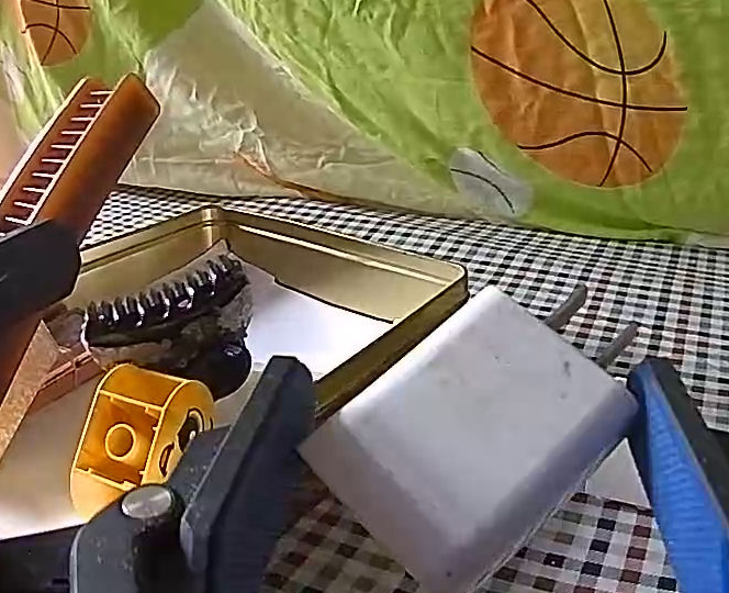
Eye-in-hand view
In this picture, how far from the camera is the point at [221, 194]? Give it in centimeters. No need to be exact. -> 61 centimeters from the camera.
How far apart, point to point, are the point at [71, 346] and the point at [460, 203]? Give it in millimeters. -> Around 322 millimeters, point to point.
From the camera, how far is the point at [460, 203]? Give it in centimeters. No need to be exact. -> It's 53 centimeters away.
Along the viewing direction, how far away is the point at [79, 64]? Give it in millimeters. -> 587 millimeters or so.
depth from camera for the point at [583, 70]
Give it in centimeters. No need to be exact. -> Its depth is about 42 centimeters.
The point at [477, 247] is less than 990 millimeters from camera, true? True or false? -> true
